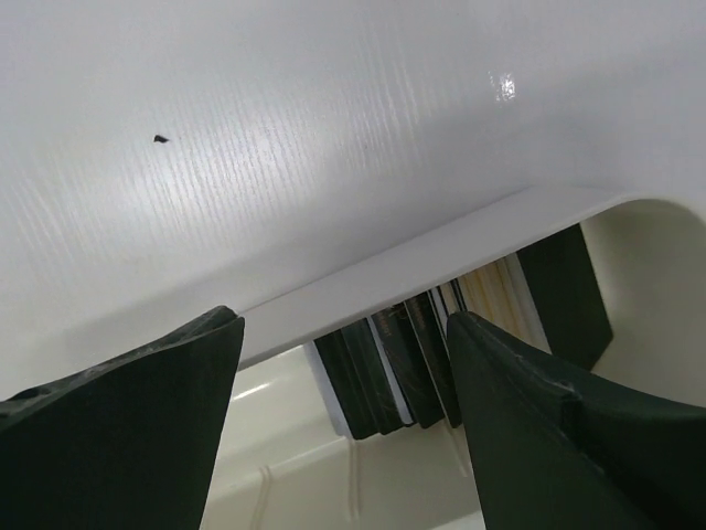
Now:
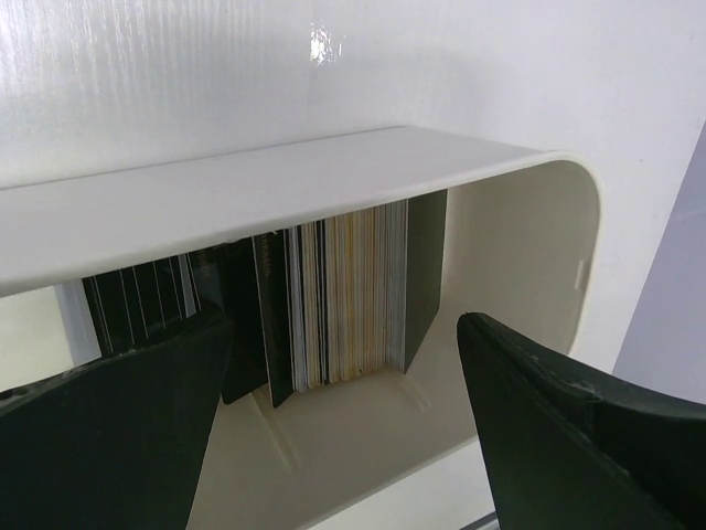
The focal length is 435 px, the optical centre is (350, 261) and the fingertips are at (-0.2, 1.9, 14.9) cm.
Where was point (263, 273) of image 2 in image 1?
[419, 327]
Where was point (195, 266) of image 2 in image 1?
[380, 329]
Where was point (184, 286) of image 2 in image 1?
[377, 344]
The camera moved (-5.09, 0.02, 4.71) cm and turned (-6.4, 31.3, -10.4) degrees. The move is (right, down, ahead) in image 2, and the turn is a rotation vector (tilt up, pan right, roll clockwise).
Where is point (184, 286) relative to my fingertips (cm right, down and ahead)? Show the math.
Match in image 1: (377, 344)
Lens distortion: small
With the camera's turn undone = (377, 344) rotated by (6.4, -31.3, 10.4) degrees = (110, 281)
Parallax in x = 110 - 184 = -74 px
Pixels from centre = 110 - 350 = -240 px
Depth = (focal length * move right - pixels from centre * move ahead) / parallax = (435 * (-5.09) - (-240) * 4.71) / (-74) = (-2214.15 - (-1130.4)) / (-74) = -1083.75 / (-74) = 14.6 cm
Right of the camera = (x - centre x) * depth / focal length = (184 - 350) * 14.6 / 435 = -5.6 cm
Down from the camera = (y - centre y) * depth / focal length = (286 - 261) * 14.6 / 435 = 0.8 cm
Offset = (right, down, depth) - fingertips = (-5.6, 0.8, 14.6) - (-0.2, 1.9, 14.9) = (-5.4, -1.1, -0.3) cm
Between the fingers? no
